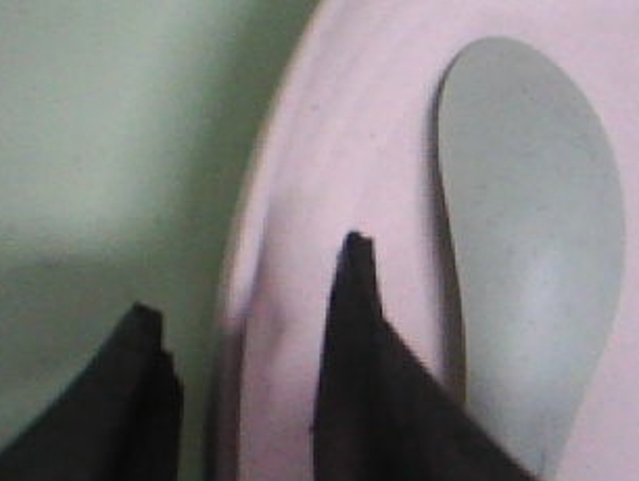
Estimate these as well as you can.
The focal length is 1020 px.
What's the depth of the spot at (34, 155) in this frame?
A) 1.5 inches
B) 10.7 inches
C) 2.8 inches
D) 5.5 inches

D)

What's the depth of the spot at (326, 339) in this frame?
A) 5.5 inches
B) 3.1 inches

A)

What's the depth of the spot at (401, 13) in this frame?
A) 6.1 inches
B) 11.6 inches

A)

